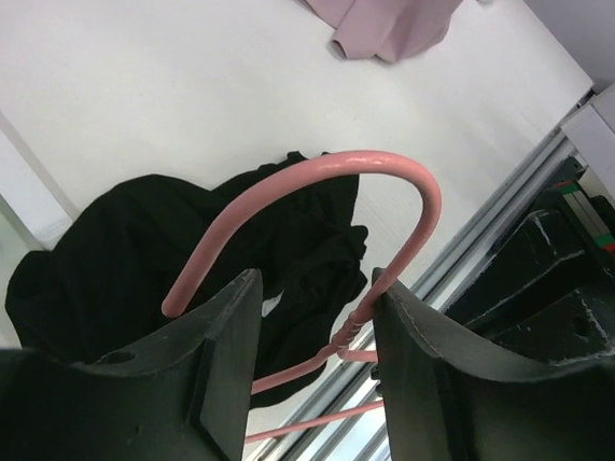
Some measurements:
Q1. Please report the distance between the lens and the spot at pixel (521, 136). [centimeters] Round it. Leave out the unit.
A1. 54

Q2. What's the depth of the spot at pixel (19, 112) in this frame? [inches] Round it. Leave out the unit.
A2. 14

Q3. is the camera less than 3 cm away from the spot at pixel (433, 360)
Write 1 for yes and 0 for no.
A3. 0

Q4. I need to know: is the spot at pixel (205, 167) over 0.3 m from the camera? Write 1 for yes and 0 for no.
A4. 1

